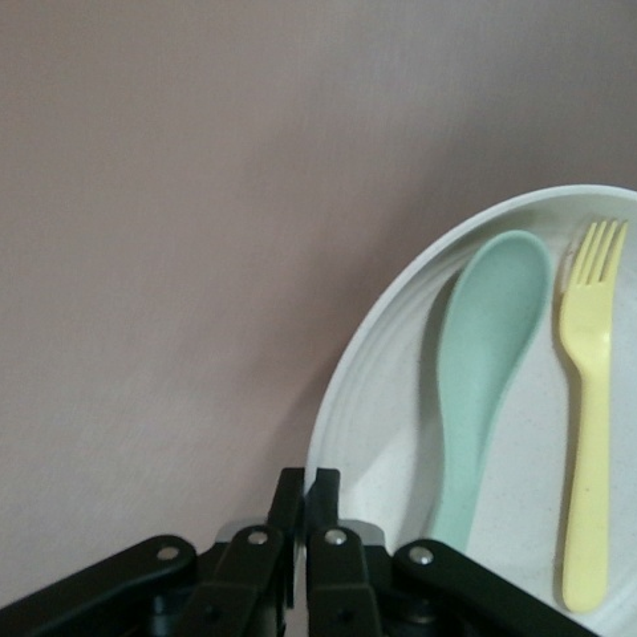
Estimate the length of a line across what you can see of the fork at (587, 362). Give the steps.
Actual size: about 14.4 cm
Edges: (574, 610), (595, 224)
Apparent size = sqrt((595 - 574)^2 + (610 - 224)^2) = 387 px
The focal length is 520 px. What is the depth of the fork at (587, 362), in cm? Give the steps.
Distance from the camera = focal length * actual size / apparent size = 520 * 14.4 / 387 = 19.3 cm
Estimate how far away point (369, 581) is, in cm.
10.5
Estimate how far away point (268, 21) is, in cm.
21.0
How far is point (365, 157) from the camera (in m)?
0.218
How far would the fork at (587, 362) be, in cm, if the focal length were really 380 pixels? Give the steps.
Distance from the camera = focal length * actual size / apparent size = 380 * 14.4 / 387 = 14.1 cm
